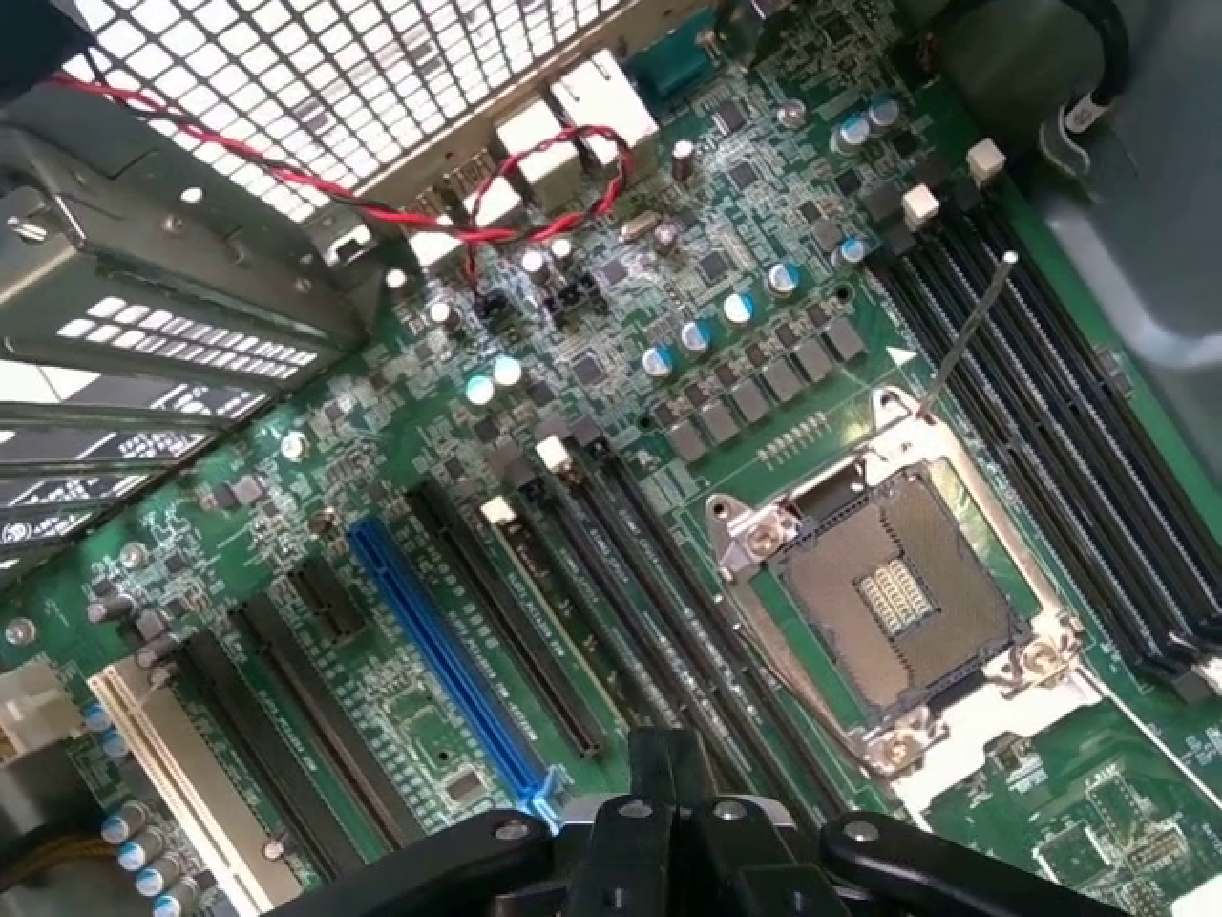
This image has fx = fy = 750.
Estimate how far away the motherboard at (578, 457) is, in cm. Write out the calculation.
True span ~ 28.5 cm
Endpoints: (203, 457), (1190, 457)
Apparent span = 1190 - 203 = 987 px
Distance from the camera = focal length * true span / apparent span = 750 * 28.5 / 987 = 21.7 cm
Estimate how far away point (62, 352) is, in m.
0.128
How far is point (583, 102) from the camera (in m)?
0.185
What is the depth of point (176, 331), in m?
0.146
